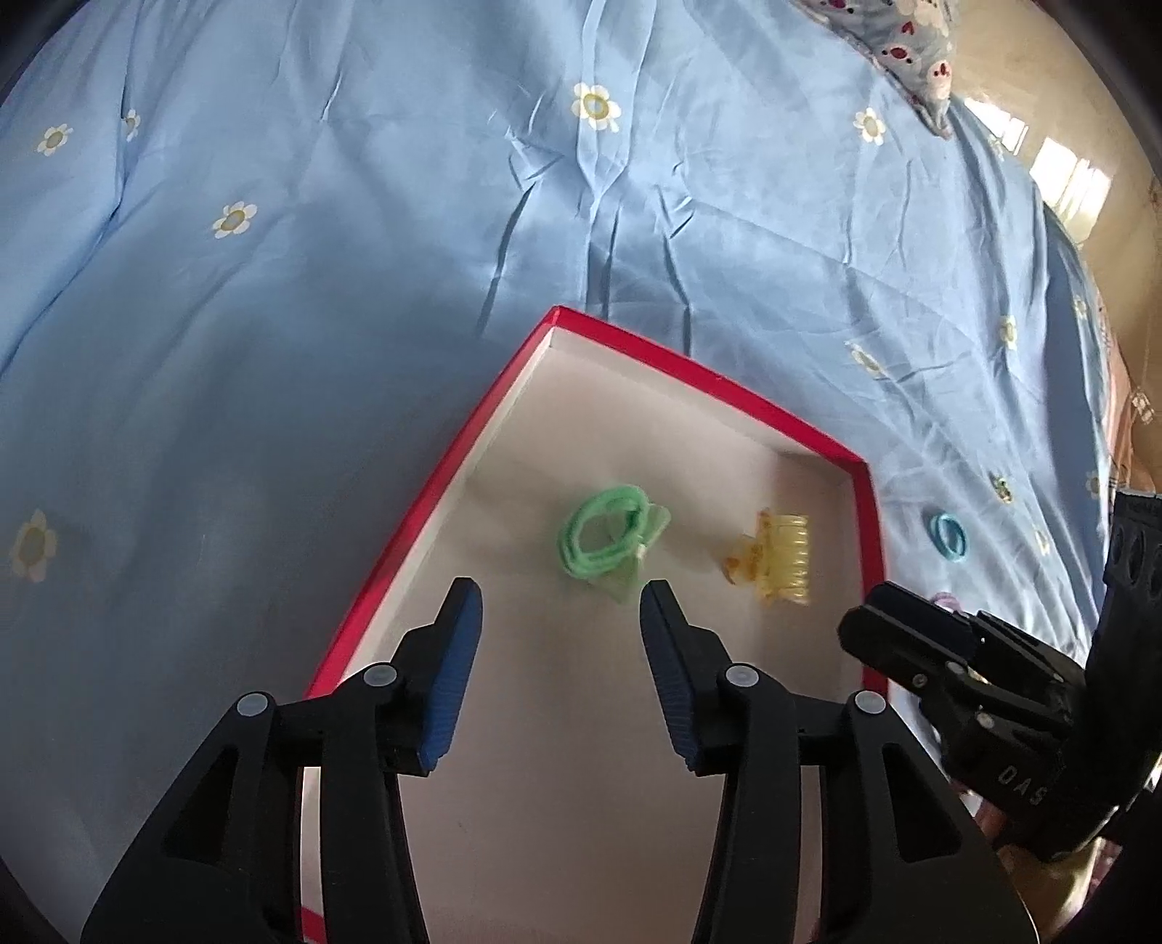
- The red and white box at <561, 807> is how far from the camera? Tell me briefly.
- The camera is 4.8 in from the red and white box at <561, 807>.
